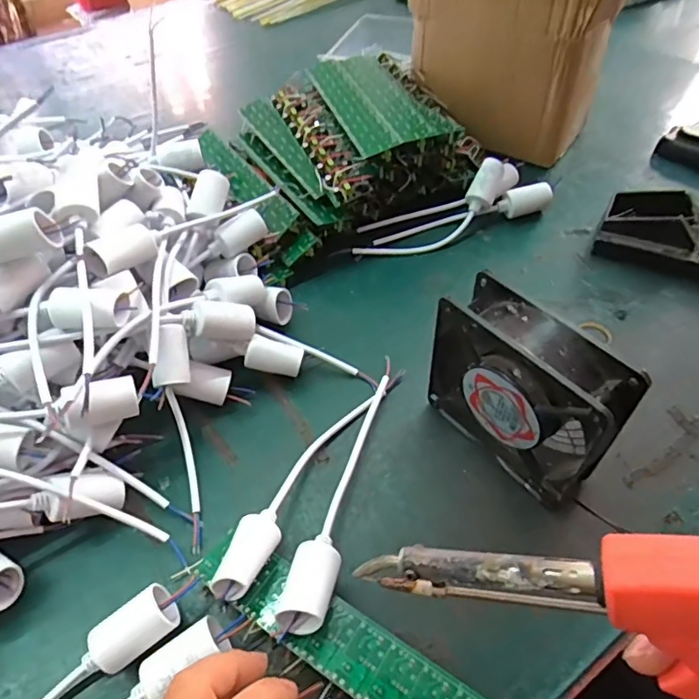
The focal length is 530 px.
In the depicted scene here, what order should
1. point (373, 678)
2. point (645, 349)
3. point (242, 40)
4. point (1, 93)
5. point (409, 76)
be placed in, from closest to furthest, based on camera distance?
point (373, 678) < point (645, 349) < point (409, 76) < point (1, 93) < point (242, 40)

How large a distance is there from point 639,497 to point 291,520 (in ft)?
0.781

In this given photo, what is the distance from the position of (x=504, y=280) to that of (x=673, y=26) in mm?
751

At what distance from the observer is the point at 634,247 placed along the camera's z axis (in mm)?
489

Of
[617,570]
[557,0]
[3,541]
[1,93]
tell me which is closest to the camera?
[617,570]

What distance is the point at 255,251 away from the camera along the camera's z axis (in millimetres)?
490

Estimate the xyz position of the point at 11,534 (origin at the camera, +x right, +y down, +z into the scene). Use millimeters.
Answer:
(-225, 124, 353)

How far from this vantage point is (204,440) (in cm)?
40.4

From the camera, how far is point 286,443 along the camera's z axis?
399 mm

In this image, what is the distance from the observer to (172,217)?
429mm

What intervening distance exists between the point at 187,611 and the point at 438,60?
582 mm

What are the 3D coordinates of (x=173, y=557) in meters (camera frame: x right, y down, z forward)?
(-0.114, 0.135, 0.344)

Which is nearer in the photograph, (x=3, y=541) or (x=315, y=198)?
(x=3, y=541)

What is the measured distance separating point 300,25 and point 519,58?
55.8 cm

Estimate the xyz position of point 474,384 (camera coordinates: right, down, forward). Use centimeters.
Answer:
(8.3, 2.3, 35.0)

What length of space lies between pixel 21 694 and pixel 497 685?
10.71 inches

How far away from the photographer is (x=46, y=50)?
92.3cm

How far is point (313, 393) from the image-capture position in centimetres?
43.4

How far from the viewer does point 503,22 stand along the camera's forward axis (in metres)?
0.512

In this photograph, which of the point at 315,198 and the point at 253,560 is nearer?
the point at 253,560

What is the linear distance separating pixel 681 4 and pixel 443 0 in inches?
27.87

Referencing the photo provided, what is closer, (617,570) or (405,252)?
(617,570)

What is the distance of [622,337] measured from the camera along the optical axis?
17.62 inches
